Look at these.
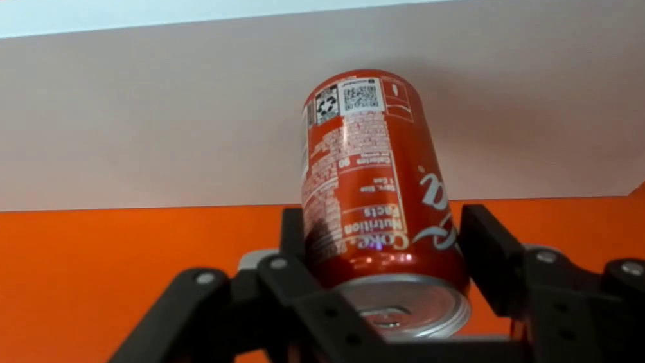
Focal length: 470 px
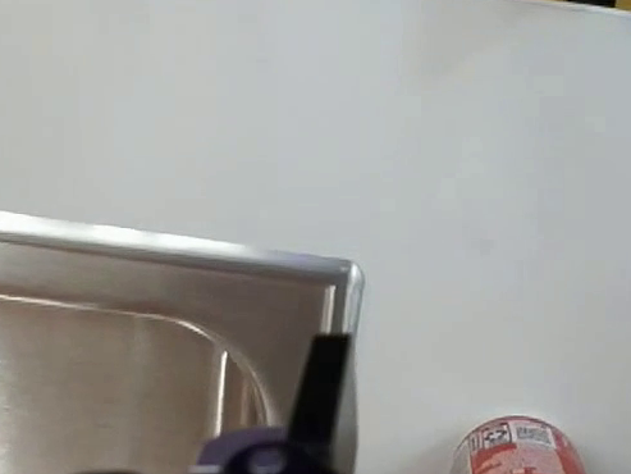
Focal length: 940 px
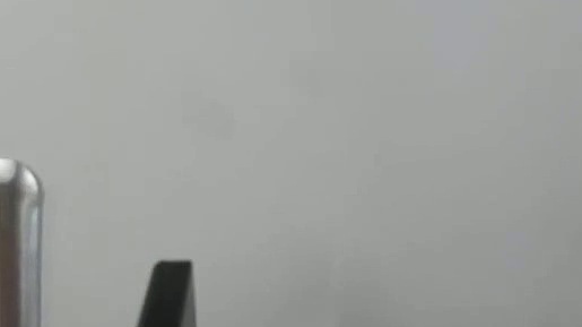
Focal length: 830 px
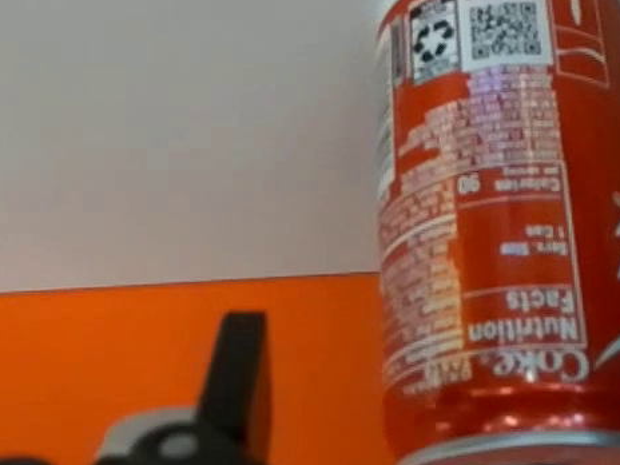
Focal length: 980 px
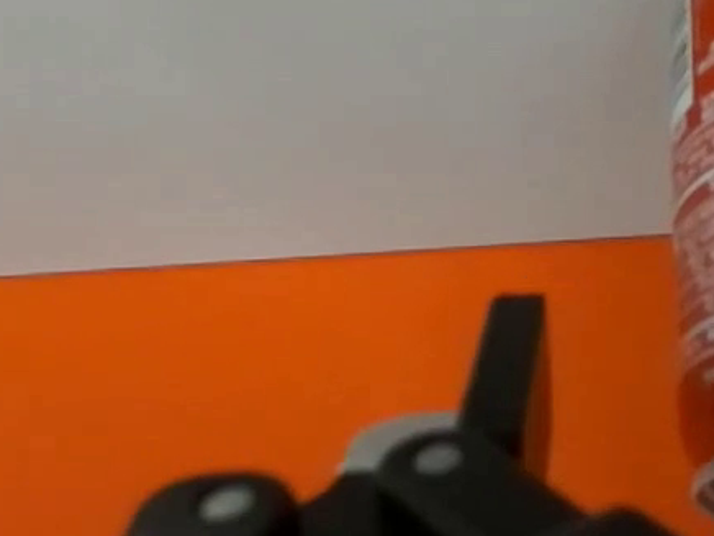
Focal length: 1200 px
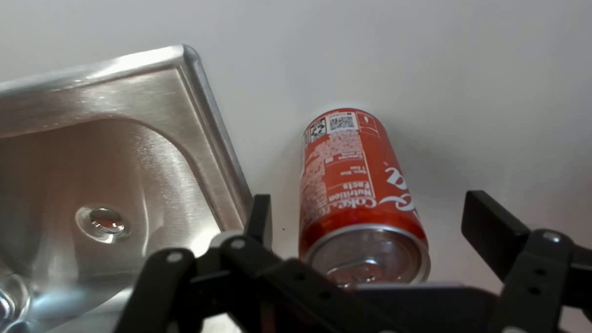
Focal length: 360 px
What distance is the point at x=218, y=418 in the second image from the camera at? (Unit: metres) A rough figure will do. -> Close to 0.44 meters.
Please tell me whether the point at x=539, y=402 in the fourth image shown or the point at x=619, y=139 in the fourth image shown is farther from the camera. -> The point at x=619, y=139 in the fourth image shown, it's more distant.
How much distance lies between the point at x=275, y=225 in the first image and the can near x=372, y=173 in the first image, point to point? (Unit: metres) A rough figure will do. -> Roughly 0.23 meters.
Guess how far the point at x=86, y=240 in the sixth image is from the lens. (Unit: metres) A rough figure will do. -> 0.42 meters, roughly.
